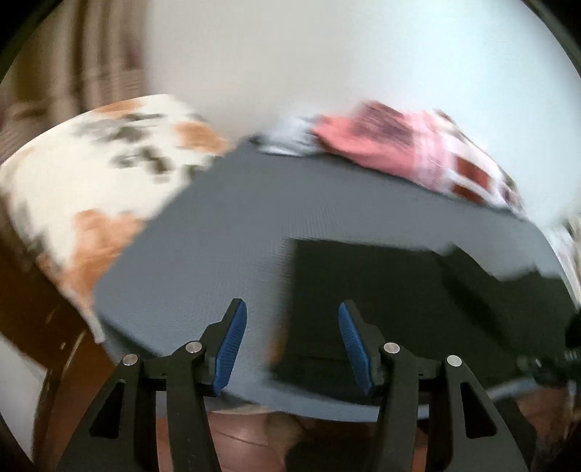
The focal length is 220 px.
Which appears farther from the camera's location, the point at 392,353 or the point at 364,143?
the point at 364,143

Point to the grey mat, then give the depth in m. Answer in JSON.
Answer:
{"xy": [225, 225], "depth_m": 0.339}

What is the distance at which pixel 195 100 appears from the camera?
0.598 metres

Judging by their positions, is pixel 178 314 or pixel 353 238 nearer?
pixel 178 314

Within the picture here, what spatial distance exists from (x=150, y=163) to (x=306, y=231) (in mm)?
344

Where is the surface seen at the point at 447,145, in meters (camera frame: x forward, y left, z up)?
(0.420, -0.395, 0.252)

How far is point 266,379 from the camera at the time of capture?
0.614 ft

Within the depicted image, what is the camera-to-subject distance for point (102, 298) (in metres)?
0.222

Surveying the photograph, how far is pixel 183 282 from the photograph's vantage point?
258 mm

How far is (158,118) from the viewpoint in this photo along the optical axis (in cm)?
43.5

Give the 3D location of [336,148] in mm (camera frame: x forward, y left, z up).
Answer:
(506, -112, 239)

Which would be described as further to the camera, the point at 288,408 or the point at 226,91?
the point at 226,91

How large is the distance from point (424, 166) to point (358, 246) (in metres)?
0.356

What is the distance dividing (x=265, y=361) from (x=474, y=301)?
0.292 m

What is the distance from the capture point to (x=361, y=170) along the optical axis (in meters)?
0.513

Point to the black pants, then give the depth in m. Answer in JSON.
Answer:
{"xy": [418, 297], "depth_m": 0.231}

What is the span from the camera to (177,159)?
425 millimetres

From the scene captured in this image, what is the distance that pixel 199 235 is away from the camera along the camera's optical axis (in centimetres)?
31.9

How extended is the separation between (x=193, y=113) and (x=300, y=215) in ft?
1.717
